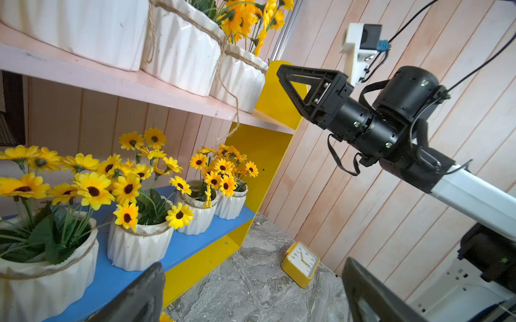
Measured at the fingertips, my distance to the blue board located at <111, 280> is 27.8 cm.
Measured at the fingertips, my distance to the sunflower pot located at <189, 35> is 22.4 cm.
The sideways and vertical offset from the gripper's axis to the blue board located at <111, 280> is 20.2 cm to the left and 16.5 cm down.
